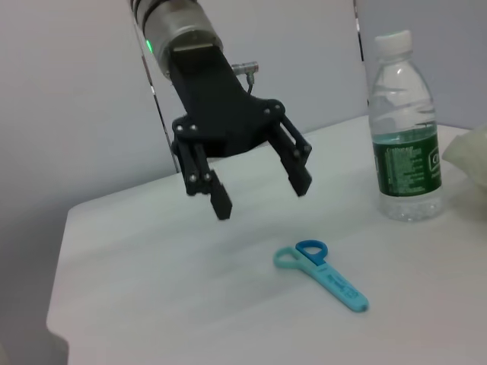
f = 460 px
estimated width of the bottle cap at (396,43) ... 1.8 cm
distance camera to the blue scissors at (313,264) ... 41.0 cm
